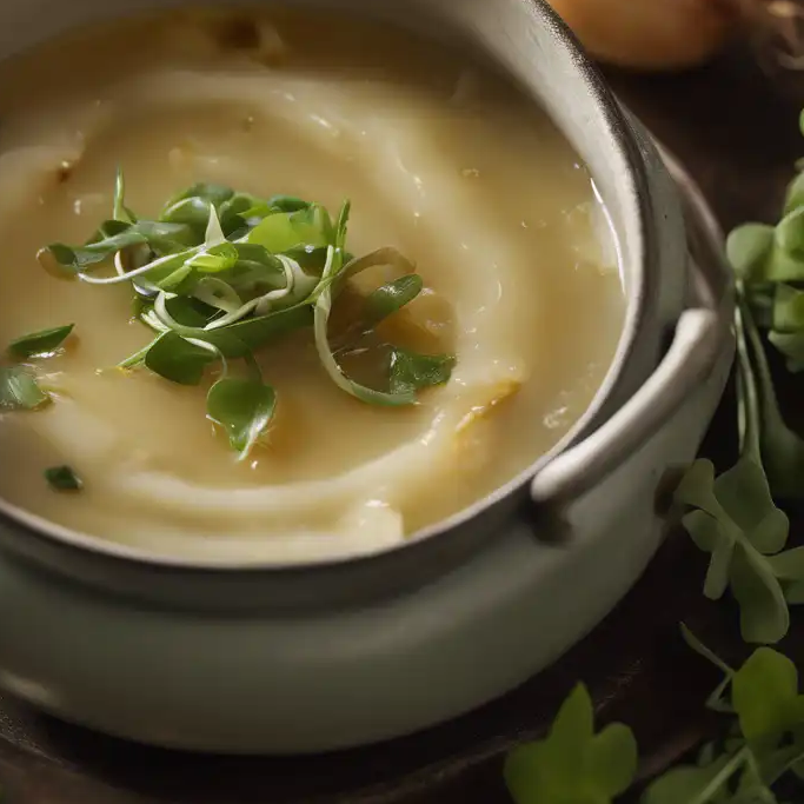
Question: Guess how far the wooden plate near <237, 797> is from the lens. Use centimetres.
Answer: I'd say 49.9 cm.

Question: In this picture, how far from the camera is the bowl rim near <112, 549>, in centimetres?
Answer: Approximately 45.8 cm.

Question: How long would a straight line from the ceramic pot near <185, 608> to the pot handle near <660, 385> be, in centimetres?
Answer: Somewhere around 9.3 cm.

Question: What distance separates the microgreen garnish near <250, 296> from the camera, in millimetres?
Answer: 533 mm or so.

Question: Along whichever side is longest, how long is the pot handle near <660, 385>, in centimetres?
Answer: 6.2 cm.

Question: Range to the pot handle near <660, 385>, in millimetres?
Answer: It's roughly 473 mm from the lens.

